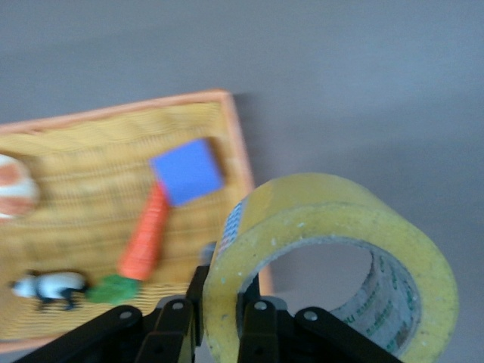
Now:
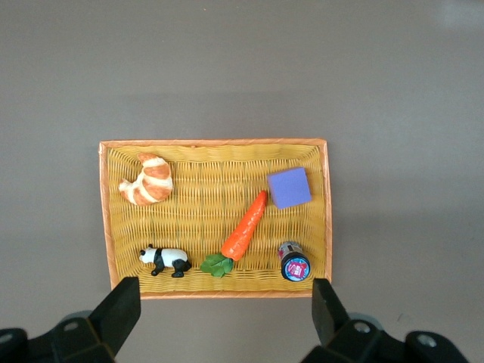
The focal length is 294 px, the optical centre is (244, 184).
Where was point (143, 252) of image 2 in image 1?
[19, 286]
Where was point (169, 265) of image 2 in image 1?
[57, 296]
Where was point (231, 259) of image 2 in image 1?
[133, 280]
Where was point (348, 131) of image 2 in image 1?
[276, 70]
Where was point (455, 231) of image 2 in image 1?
[452, 194]
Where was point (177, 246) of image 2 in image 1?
[70, 268]
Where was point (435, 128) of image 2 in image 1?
[412, 43]
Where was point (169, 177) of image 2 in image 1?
[21, 180]
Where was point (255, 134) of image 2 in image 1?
[139, 98]
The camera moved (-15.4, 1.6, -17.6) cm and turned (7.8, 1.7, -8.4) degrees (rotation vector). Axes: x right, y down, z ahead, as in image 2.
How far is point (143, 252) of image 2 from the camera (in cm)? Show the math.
Match in image 1: (19, 286)
Lens distortion: small
With the camera's turn undone = (19, 286) rotated by (-7.8, -1.7, 8.4) degrees = (-24, 298)
Parallax in x = -24 - 143 = -167 px
Pixels from centre = -24 - 244 = -268 px
Depth = (focal length * move right - pixels from centre * move ahead) / parallax = (294 * (-15.4) - (-268) * (-17.6)) / (-167) = (-4527.6 - 4716.8) / (-167) = -9244.4 / (-167) = 55.4 cm
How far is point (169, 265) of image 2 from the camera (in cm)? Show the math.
Match in image 1: (57, 296)
Lens distortion: small
With the camera's turn undone = (57, 296) rotated by (-7.8, -1.7, 8.4) degrees = (14, 315)
Parallax in x = 14 - 169 = -155 px
Pixels from centre = 14 - 244 = -230 px
Depth = (focal length * move right - pixels from centre * move ahead) / parallax = (294 * (-15.4) - (-230) * (-17.6)) / (-155) = (-4527.6 - 4048) / (-155) = -8575.6 / (-155) = 55.3 cm
